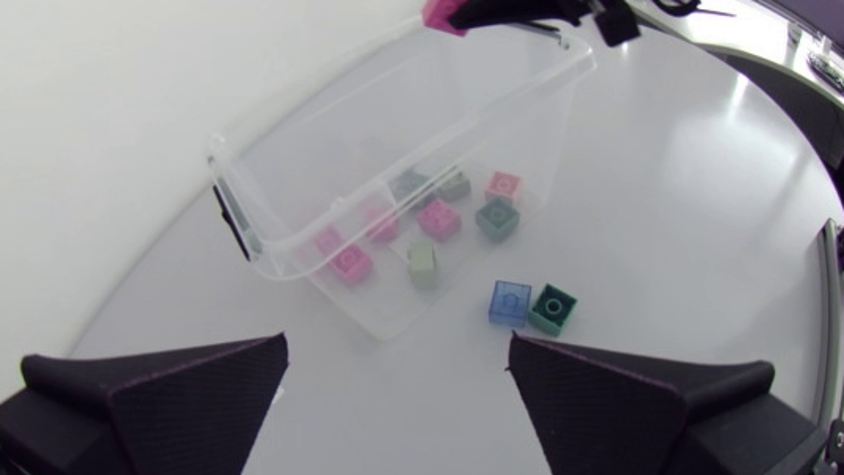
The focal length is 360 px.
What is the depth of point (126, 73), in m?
0.352
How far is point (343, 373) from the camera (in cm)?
30.1
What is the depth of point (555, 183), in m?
0.369
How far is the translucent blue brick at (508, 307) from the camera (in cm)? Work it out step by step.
Physical size ≈ 3.5 cm
Edge pixels: (506, 325), (513, 283)
Size in pixels = √((513 - 506)² + (325 - 283)²) = 43 px
Distance from the camera = focal length × physical size / size in pixels = 360 × 3.5 / 43 = 29.3 cm
